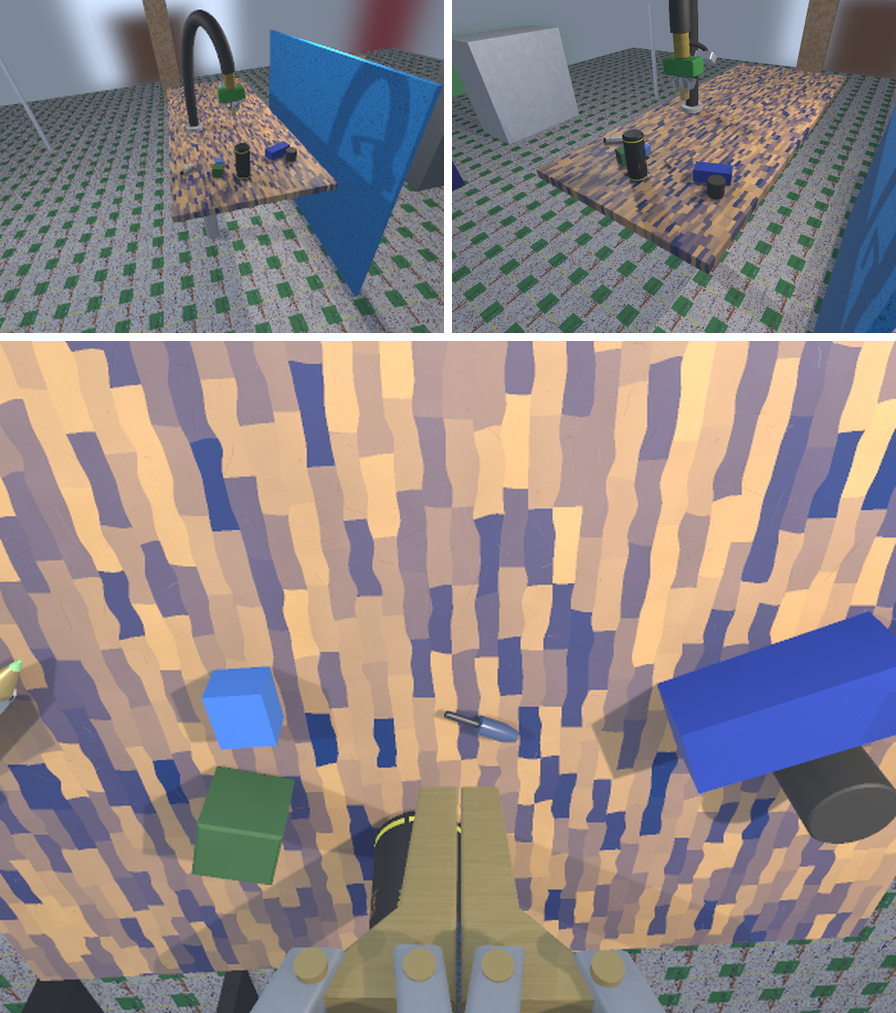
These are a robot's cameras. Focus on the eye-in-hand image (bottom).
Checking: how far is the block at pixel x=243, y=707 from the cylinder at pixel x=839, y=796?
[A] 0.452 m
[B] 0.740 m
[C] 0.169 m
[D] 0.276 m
D
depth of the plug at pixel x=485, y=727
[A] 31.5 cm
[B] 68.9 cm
A
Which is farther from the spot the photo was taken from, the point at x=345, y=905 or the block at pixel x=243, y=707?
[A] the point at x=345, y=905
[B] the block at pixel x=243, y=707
A
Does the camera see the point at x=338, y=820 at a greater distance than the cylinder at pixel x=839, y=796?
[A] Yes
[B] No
A
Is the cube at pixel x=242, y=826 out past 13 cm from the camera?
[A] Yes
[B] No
A
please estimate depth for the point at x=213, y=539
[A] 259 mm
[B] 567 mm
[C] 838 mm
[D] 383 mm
A
